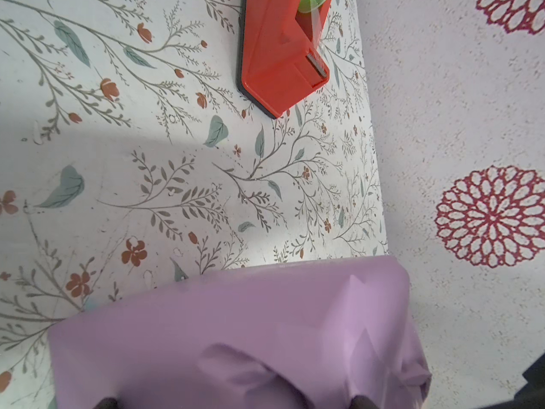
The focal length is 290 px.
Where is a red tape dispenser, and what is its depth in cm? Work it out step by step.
Position in the image: (276, 52)
Edges: (240, 54), (321, 56)
Span in the image = √((321 − 240)² + (56 − 54)²) = 81 px
Actual span ≈ 7.0 cm
Depth = focal length × actual span ÷ span in the image = 290 × 7.0 ÷ 81 = 25.1 cm
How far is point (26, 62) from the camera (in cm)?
14.1
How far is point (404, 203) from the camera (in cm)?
58.6
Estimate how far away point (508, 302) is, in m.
0.487
